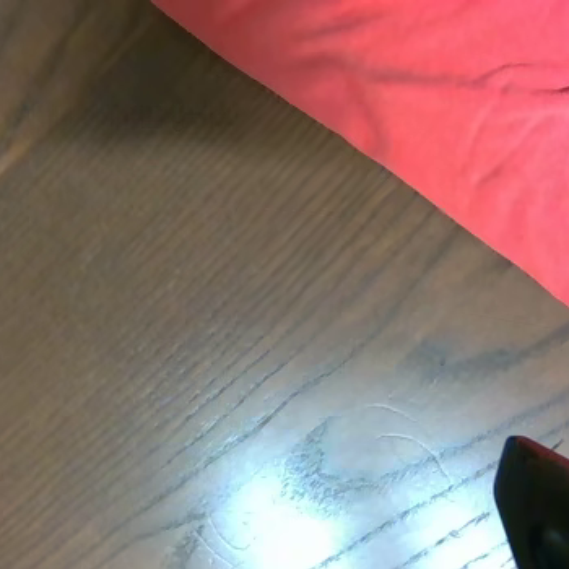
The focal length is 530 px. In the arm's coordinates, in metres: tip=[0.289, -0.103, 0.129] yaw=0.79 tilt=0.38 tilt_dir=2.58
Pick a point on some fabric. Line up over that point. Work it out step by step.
Fabric: pixel (556, 112)
Spot straight below the gripper: (261, 351)
Offset right in the image ≈ 0.119 m
Offset up in the image ≈ 0.101 m
Image right, in the arm's axes = (cos(yaw), sin(yaw)) = (cos(0.79), sin(0.79)) = (0.704, 0.710)
Image up, in the arm's axes = (-sin(yaw), cos(yaw)) = (-0.710, 0.704)
Move = offset right × image right + offset up × image up = 0.119 × (0.704, 0.710) + 0.101 × (-0.710, 0.704) = (0.012, 0.156) m
Goal = tip + move = (0.289, -0.103) + (0.012, 0.156) = (0.301, 0.053) m
Distance to move = √(0.012² + 0.156²) = 0.156 m
Already lined up (within 0.02 m)? 0.156 ≥ 0.02, so no
